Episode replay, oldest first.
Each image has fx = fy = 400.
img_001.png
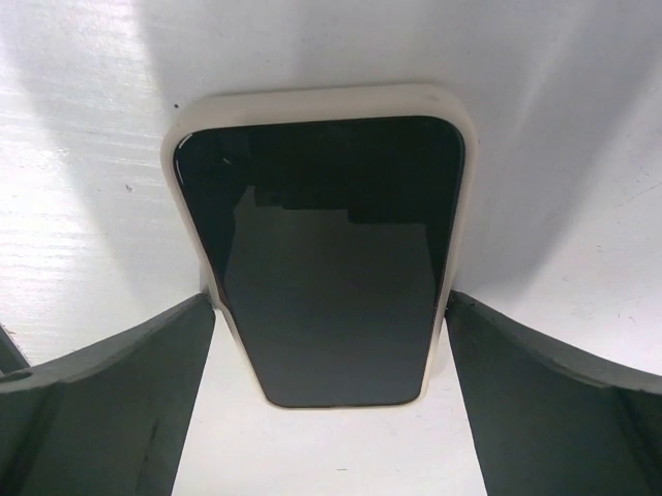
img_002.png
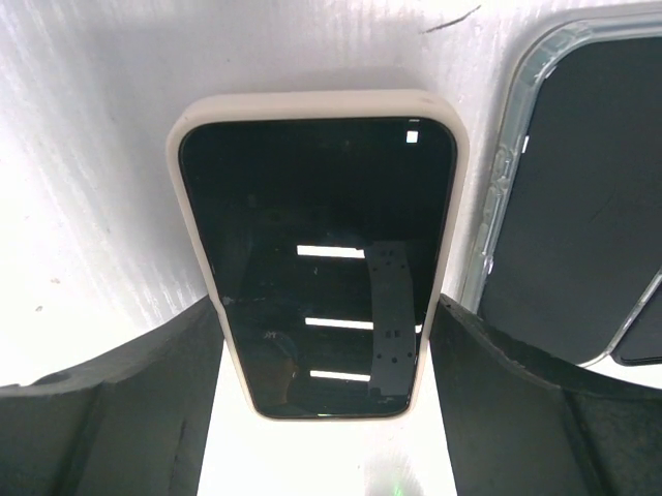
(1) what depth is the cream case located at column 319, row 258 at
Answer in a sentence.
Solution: It's 11.8 centimetres away.
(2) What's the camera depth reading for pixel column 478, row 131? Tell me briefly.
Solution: Roughly 11.8 centimetres.
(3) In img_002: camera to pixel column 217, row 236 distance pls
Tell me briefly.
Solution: Estimated at 11.4 centimetres.
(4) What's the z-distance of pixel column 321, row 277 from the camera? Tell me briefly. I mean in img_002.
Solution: About 12.2 centimetres.
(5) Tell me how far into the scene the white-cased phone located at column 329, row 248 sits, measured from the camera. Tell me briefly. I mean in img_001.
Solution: Looks like 11.8 centimetres.
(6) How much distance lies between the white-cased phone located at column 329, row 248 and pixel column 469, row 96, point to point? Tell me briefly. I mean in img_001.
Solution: About 5.4 centimetres apart.
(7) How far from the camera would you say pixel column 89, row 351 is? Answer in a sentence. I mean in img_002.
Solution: Pixel column 89, row 351 sits about 16.0 centimetres away.
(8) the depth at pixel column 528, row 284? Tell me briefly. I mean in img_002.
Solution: 15.3 centimetres.
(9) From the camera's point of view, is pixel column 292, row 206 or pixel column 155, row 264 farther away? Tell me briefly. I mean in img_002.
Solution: Pixel column 155, row 264, I'd say.
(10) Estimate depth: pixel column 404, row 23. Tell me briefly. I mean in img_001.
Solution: 8.5 centimetres.
